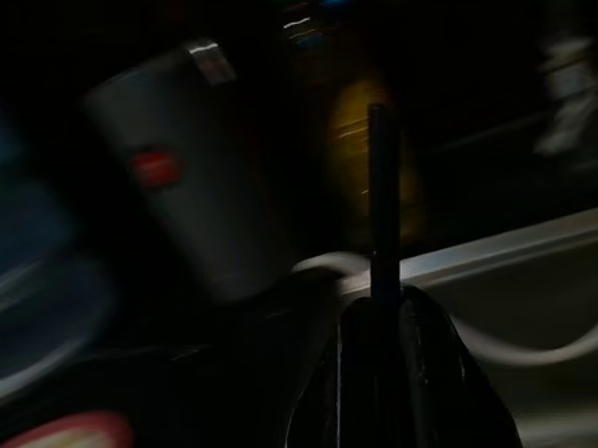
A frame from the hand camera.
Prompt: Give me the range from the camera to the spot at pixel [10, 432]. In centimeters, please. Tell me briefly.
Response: The depth of the spot at pixel [10, 432] is 49.2 centimeters.

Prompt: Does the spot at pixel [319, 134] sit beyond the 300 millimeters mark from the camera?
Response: Yes.

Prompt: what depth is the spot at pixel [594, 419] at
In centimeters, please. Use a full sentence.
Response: Along the camera's viewing axis, the spot at pixel [594, 419] is 45.9 centimeters out.

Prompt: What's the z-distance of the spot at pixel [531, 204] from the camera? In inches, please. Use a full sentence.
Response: Measured from the camera, the spot at pixel [531, 204] is 18.1 inches away.

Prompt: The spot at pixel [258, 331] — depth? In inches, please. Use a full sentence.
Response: The range from the camera to the spot at pixel [258, 331] is 18.5 inches.

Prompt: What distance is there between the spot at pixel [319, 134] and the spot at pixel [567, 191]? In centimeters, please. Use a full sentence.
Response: The estimated distance from the spot at pixel [567, 191] to the spot at pixel [319, 134] is 23.0 centimeters.

